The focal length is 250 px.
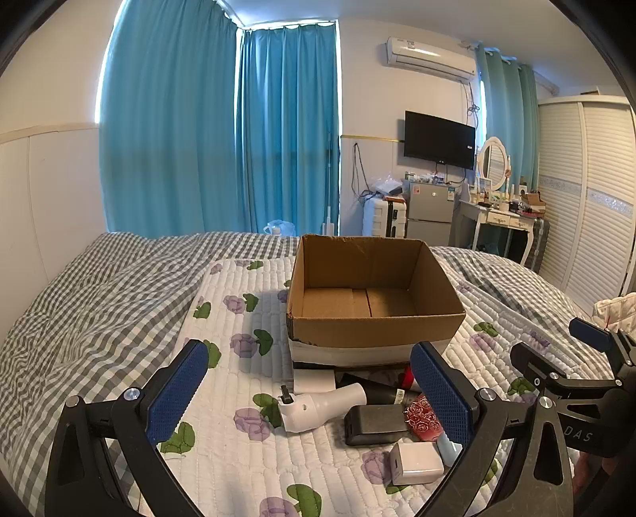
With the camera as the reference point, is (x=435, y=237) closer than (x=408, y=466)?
No

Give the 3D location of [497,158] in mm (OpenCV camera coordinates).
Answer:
(1739, -1046, 1553)

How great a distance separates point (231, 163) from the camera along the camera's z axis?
1.851 meters

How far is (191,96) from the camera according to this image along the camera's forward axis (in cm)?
108.5

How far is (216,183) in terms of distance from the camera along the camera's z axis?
1.638 metres

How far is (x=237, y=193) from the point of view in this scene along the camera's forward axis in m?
2.027

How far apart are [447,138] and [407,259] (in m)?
1.975

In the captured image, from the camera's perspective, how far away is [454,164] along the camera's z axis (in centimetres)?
173.2

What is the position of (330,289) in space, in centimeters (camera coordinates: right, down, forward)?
(4.1, 3.0, 43.6)

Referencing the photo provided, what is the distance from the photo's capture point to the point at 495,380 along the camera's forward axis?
0.238m

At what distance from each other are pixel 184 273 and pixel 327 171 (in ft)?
6.219

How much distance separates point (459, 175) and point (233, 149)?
203.1 centimetres

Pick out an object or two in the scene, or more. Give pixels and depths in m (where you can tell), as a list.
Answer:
- red rose-patterned card box (423, 418): 0.223 m
- empty cardboard box (374, 294): 0.422 m
- grey checked bedspread (92, 302)
- white cube (417, 463): 0.168 m
- small fridge (431, 207): 1.646 m
- black charger block (376, 424): 0.208 m

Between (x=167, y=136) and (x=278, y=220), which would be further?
(x=278, y=220)

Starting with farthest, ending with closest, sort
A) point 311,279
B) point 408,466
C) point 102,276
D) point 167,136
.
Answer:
point 167,136
point 102,276
point 311,279
point 408,466

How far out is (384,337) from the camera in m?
0.250

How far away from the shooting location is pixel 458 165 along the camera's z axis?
67.99 inches

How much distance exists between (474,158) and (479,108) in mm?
555
